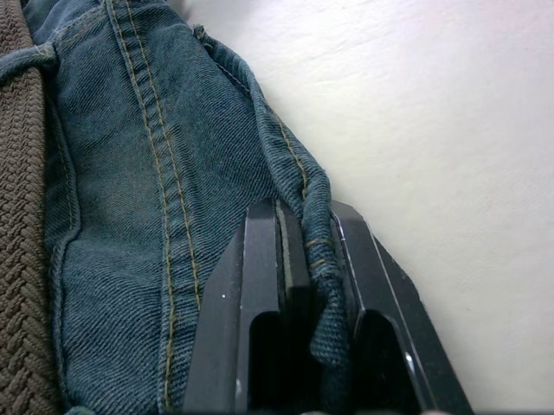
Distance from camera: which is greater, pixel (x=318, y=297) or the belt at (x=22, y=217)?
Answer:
the belt at (x=22, y=217)
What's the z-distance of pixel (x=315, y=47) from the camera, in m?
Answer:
0.137 meters
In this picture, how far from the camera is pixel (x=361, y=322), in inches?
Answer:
2.2 inches
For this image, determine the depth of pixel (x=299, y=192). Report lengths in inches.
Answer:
3.4 inches
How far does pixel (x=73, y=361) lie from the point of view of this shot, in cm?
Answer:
8.2 centimeters
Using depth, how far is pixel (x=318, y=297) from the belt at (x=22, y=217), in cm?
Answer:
9.8 centimeters
